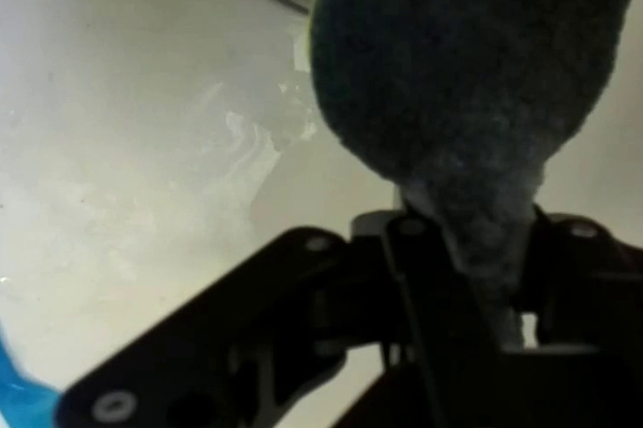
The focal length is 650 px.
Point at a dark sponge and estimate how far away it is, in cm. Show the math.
Pixel: (466, 27)
Endpoints: (311, 57), (576, 130)
Apparent size = sqrt((576 - 311)^2 + (130 - 57)^2) = 275 px
Actual size: about 5.6 cm
Depth = focal length * actual size / apparent size = 650 * 5.6 / 275 = 13.2 cm
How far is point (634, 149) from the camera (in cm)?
31.4
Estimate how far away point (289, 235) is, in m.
0.12
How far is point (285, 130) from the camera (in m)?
0.26
